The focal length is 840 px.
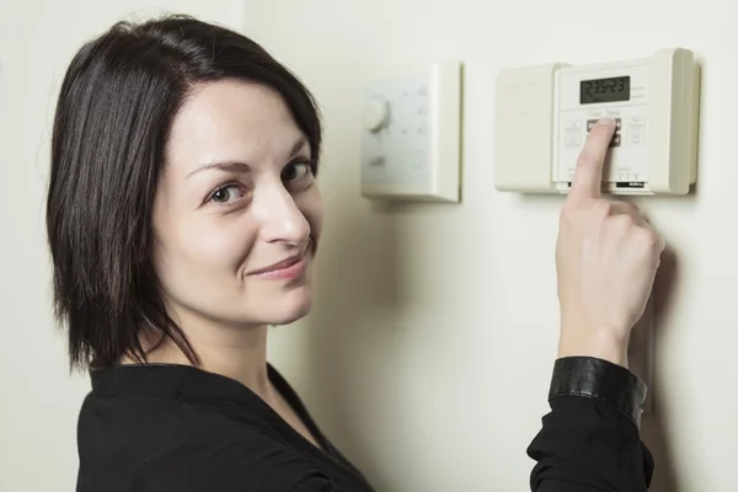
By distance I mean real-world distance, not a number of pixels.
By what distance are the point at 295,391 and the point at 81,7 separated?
0.71 m

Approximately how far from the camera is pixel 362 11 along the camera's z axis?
1.08 metres

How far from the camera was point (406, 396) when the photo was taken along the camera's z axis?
3.46ft

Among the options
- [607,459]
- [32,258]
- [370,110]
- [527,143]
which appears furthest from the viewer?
[32,258]

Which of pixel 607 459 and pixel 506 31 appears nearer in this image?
pixel 607 459

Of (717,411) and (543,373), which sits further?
(543,373)

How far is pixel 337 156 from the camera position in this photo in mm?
1151

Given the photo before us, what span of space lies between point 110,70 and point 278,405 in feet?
1.50

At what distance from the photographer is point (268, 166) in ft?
2.80

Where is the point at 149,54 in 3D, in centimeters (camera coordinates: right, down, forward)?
(-23, -20, 87)

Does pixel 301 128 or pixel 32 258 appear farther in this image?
pixel 32 258

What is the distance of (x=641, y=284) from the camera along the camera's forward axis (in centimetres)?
73

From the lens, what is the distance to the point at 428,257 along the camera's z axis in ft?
3.32

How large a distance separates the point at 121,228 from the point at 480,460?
48 cm

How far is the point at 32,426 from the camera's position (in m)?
1.44

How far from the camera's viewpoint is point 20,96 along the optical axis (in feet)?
4.53

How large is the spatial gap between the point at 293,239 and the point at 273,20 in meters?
0.52

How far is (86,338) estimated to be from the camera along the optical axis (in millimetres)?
958

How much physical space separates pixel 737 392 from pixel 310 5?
2.46ft

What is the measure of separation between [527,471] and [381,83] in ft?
1.59

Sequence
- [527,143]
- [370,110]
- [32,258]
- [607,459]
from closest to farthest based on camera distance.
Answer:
1. [607,459]
2. [527,143]
3. [370,110]
4. [32,258]

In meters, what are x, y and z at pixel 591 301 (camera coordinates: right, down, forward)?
(0.19, 0.05, 0.74)

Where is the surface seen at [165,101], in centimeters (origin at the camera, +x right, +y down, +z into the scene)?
(-20, -14, 84)
